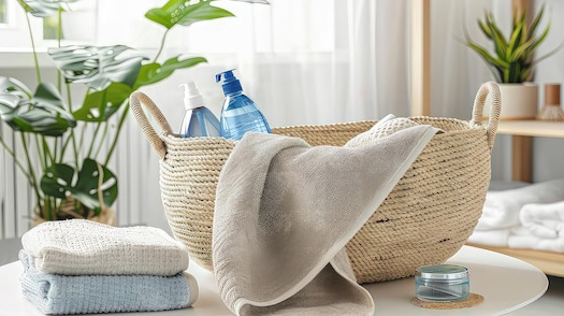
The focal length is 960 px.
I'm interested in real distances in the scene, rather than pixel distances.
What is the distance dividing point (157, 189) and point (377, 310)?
66.5 inches

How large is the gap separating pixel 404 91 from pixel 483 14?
399 mm

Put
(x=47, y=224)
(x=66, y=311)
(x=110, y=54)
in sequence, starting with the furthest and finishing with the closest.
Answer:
(x=110, y=54), (x=47, y=224), (x=66, y=311)

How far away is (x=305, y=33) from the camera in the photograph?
2.76 metres

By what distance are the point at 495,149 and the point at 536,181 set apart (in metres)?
0.18

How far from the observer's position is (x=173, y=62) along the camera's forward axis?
2.22 metres

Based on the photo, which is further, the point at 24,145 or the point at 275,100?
the point at 275,100

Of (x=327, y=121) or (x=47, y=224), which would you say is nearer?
(x=47, y=224)

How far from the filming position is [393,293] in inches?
41.2

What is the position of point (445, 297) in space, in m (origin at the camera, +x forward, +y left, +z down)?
(0.99, -0.17, 0.14)

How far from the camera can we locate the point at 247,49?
263 centimetres

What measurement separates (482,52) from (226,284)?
205 centimetres

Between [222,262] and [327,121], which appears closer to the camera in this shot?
[222,262]

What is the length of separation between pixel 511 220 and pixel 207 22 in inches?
38.2

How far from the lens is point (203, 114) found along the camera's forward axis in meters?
1.14

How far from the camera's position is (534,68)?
10.2ft

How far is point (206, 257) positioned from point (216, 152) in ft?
0.41

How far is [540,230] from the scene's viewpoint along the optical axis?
254cm

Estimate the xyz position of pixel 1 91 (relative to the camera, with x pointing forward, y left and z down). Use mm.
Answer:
(2072, 606, -143)

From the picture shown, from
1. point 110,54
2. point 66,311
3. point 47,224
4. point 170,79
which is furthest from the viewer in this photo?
point 170,79

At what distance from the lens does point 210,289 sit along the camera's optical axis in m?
1.08

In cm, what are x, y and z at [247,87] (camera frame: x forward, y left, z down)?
(266, 10, -19)

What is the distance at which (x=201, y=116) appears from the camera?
1.14 metres
